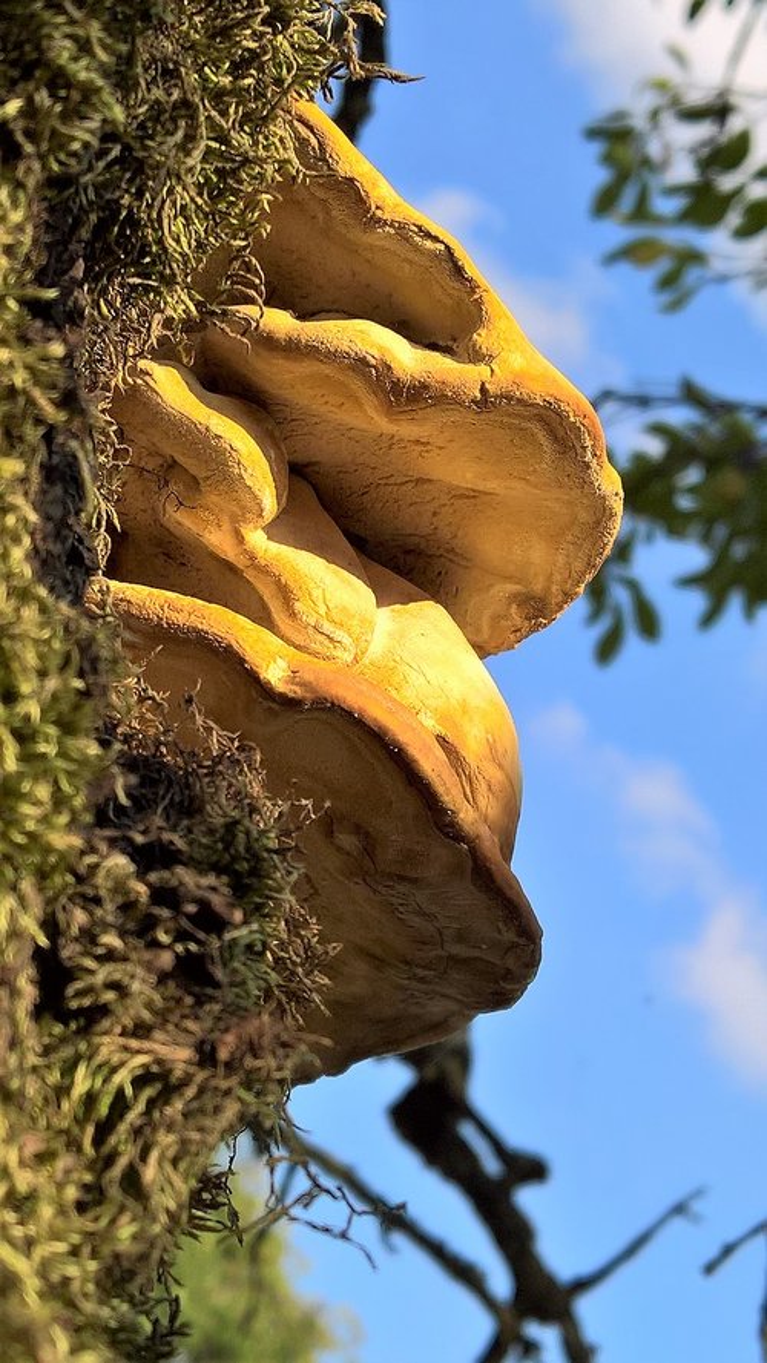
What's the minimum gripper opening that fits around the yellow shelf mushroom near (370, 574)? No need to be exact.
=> 142 mm
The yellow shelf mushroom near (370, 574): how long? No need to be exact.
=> 270 mm
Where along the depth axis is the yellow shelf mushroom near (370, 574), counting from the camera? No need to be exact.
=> 787 mm
